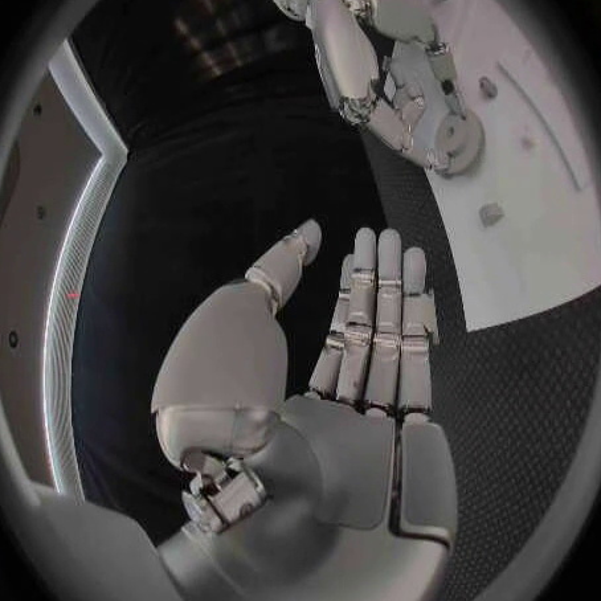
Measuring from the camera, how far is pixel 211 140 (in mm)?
864

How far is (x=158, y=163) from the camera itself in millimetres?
834

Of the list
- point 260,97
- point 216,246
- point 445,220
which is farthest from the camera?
point 260,97

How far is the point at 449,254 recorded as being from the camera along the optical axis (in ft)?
0.606

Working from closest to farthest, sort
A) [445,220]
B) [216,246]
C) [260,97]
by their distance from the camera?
[445,220] < [216,246] < [260,97]

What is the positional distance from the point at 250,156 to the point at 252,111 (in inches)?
16.78

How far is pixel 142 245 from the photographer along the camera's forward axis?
2.183 ft

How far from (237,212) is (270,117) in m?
0.640

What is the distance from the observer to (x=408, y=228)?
0.277m

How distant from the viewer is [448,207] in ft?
0.553

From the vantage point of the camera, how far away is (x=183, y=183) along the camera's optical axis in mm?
786

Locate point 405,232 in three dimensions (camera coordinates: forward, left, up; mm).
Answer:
(288, -193, 99)

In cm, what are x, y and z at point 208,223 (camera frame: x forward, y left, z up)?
(70.5, 40.7, 27.3)

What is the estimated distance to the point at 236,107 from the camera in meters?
0.942

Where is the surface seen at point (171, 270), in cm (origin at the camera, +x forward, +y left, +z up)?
(63.5, 54.0, 9.7)

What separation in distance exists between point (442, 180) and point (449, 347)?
0.178 metres

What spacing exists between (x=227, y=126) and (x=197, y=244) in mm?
742

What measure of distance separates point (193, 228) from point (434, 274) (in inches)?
33.66

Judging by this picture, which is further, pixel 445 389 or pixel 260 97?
pixel 260 97

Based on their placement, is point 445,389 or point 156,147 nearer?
point 445,389

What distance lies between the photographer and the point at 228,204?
72.7 cm

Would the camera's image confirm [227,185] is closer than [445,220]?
No

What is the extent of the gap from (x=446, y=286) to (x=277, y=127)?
1.055m
